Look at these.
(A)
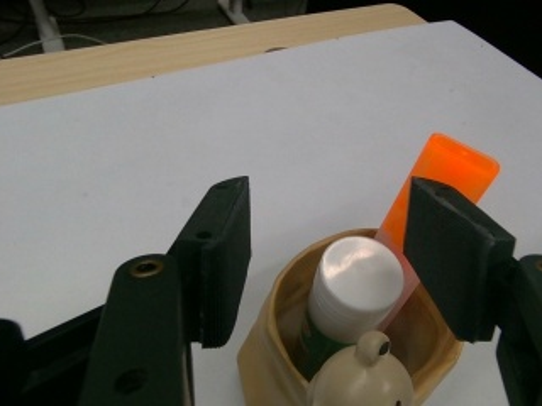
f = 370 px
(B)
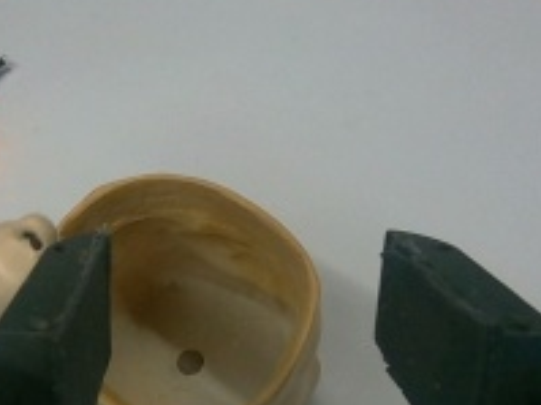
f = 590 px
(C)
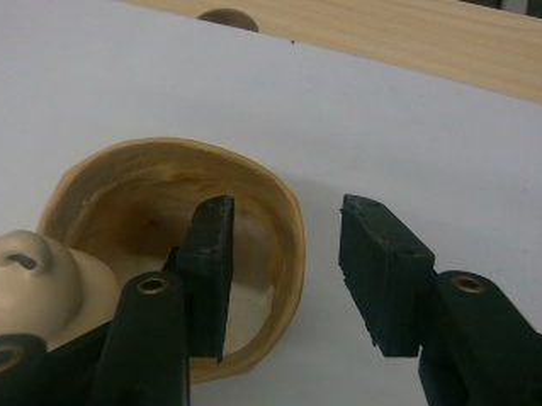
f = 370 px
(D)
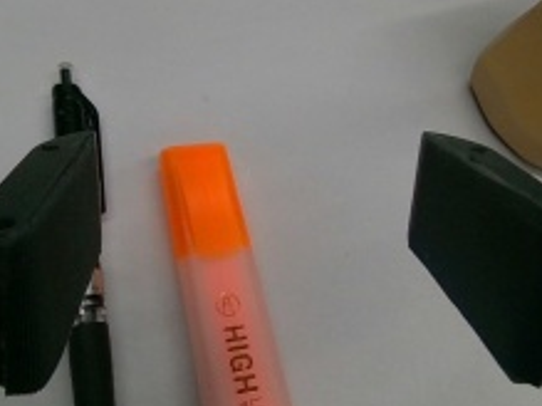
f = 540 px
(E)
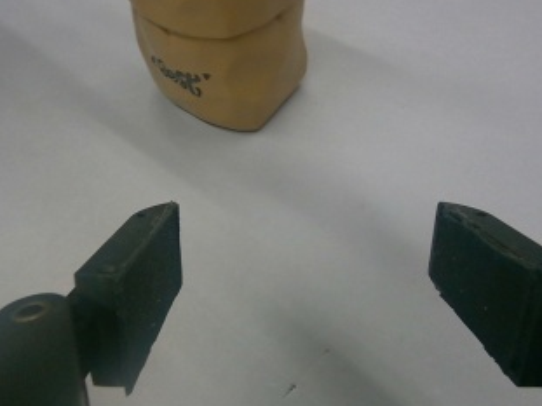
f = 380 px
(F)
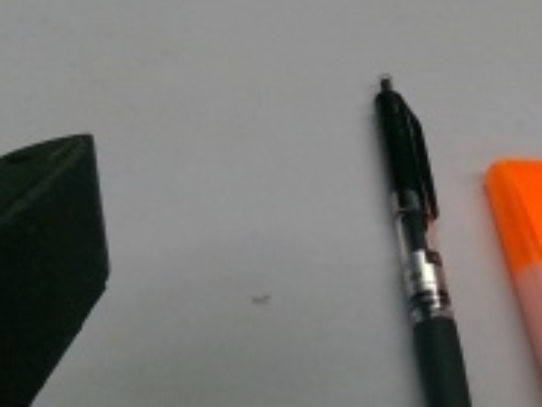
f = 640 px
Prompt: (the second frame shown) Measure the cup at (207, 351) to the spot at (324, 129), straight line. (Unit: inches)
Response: 4.6 inches

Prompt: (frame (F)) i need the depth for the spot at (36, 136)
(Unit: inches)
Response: 8.1 inches

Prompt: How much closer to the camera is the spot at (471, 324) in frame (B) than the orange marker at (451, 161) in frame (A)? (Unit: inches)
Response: 1.4 inches

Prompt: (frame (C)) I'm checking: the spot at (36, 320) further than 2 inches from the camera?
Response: yes

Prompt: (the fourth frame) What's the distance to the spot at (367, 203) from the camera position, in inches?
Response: 8.0 inches

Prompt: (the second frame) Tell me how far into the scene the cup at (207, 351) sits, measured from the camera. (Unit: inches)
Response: 8.1 inches

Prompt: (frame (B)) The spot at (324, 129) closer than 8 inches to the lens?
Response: no

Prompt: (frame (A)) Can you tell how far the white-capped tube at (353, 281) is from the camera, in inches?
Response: 4.2 inches

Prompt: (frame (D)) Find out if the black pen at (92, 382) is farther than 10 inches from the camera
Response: no

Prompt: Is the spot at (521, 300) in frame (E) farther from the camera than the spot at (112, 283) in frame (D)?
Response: no

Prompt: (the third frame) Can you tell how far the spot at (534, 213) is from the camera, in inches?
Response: 7.5 inches

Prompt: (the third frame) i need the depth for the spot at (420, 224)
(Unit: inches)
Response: 7.3 inches

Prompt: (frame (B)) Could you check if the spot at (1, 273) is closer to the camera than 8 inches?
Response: yes

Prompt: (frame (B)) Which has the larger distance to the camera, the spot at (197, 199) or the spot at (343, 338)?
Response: the spot at (343, 338)

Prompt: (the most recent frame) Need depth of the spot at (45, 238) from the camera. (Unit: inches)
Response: 3.2 inches

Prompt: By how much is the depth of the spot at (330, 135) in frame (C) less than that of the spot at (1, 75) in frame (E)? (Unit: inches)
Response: 1.2 inches

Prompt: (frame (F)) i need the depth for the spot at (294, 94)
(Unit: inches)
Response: 8.9 inches

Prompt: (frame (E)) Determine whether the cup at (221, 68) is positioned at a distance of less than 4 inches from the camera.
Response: no

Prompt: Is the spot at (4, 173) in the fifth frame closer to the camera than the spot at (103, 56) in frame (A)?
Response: yes

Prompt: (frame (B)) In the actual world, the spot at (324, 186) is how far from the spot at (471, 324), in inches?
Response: 7.0 inches

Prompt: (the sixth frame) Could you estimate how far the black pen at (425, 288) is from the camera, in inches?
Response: 6.9 inches

